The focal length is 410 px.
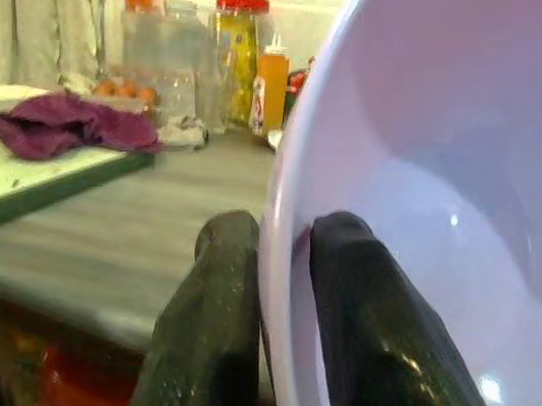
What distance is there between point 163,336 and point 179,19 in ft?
2.808

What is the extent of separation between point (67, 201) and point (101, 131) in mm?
152

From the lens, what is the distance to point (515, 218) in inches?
5.14

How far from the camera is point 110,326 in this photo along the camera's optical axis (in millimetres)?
261

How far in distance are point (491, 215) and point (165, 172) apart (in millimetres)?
482

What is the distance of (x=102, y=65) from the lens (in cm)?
95.2

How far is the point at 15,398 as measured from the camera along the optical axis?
2.948ft

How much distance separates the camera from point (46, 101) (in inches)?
19.94

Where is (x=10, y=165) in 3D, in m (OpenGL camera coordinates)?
(-0.288, 0.041, -0.444)

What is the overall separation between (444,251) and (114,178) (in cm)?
45.0

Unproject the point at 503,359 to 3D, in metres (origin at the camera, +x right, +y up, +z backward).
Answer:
(0.068, -0.046, -0.124)

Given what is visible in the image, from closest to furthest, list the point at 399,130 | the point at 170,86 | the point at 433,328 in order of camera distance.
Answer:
the point at 433,328
the point at 399,130
the point at 170,86

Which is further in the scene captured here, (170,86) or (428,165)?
(170,86)

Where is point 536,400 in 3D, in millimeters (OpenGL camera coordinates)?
(75, -56, -121)

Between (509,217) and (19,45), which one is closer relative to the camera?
(509,217)

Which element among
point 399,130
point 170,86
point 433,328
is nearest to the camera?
point 433,328

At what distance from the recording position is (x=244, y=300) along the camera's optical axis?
6.5 cm

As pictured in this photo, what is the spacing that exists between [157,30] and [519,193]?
867 mm

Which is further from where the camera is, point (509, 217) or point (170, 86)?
point (170, 86)

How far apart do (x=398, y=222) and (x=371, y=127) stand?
0.028 metres

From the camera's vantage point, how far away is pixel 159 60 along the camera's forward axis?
88.1cm

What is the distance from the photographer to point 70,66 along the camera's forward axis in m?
0.971

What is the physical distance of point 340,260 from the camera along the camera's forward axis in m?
0.072
